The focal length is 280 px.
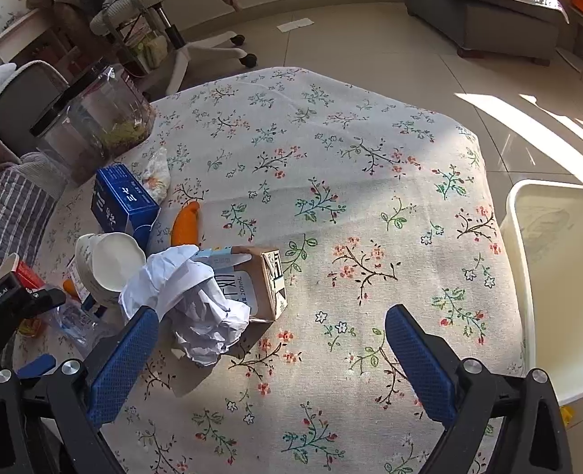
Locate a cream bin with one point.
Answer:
(572, 280)

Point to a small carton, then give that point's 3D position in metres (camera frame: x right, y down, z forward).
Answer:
(260, 284), at (-0.021, 0.033, 0.188)

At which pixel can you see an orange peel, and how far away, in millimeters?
(186,226), 261 millimeters

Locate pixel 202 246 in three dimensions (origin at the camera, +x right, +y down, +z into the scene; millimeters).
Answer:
(-88, 9, 270)

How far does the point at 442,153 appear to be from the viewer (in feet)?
0.796

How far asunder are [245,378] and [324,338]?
0.071 m

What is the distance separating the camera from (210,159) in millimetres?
325

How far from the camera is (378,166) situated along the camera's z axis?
25.5 cm

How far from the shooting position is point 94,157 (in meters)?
0.389

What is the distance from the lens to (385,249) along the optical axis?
215mm

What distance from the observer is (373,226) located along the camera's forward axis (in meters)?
0.226

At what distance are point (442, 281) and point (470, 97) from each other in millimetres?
751

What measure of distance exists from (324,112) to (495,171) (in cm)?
46.1

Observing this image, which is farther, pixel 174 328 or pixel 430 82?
pixel 430 82

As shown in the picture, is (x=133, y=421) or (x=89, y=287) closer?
(x=133, y=421)

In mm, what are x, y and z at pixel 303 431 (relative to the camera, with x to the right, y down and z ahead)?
(11, 142, 168)

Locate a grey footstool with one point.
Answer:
(486, 4)

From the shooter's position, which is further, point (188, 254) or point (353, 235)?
point (353, 235)

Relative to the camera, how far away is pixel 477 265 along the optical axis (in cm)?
18.4

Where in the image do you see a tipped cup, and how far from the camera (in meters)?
[111,262], 0.197 meters

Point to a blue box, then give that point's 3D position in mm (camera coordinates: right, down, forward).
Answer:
(123, 203), at (-171, -34, 246)

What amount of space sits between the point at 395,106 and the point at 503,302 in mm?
269

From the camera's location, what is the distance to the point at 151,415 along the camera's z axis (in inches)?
7.64
